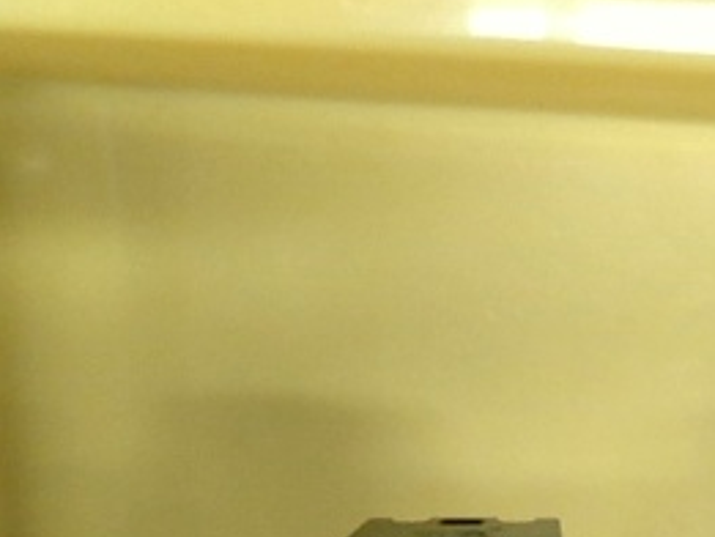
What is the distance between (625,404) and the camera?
0.730 ft

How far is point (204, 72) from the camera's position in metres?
0.213

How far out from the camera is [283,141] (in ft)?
0.730

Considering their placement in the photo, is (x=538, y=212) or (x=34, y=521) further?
(x=34, y=521)

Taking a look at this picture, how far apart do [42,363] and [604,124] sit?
0.128 meters

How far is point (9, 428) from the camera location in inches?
9.47

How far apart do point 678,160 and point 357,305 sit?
7.3cm

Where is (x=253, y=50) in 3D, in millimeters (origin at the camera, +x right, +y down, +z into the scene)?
(-18, -39, 199)

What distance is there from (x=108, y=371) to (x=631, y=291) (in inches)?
4.43

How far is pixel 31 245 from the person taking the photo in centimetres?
23.3

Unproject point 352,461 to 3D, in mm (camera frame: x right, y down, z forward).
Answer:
(-1, 42, 232)

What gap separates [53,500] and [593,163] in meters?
0.138

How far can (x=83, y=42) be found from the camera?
204 mm

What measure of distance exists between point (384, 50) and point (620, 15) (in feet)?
0.138

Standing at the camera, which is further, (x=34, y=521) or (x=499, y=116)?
(x=34, y=521)

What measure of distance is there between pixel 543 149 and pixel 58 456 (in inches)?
4.87

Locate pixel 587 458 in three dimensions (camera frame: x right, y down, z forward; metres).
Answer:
(0.050, 0.042, 0.225)

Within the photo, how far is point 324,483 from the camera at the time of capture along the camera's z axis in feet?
0.767

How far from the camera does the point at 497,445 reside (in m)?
0.227

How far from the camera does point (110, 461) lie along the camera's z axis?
23.9 centimetres
